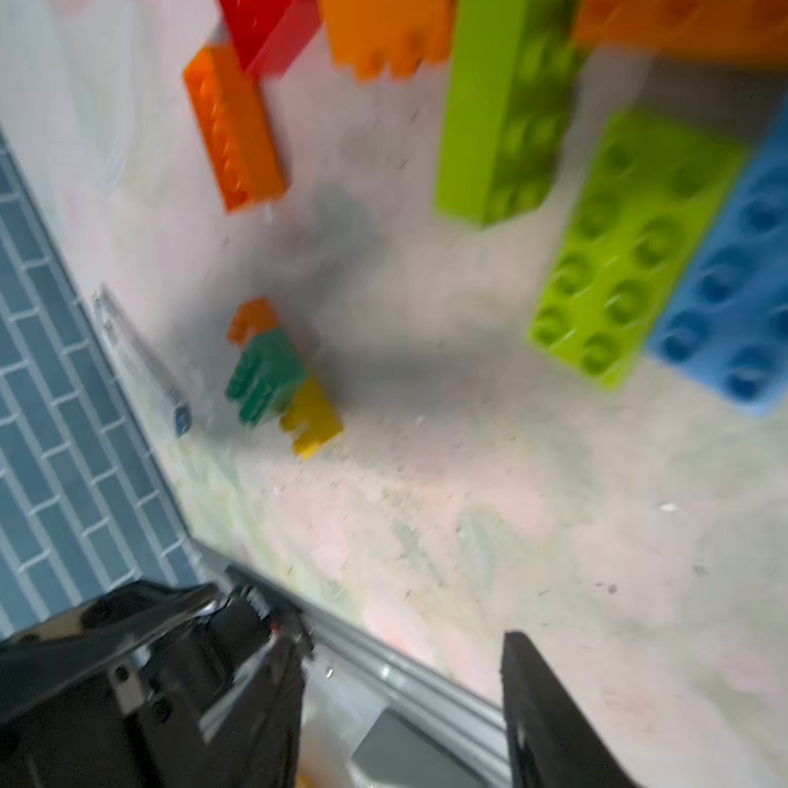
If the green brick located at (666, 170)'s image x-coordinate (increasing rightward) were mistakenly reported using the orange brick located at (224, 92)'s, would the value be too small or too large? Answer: Too small
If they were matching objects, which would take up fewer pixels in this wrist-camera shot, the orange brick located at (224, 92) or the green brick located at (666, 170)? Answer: The orange brick
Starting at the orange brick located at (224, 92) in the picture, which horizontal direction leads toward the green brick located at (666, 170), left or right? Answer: Right
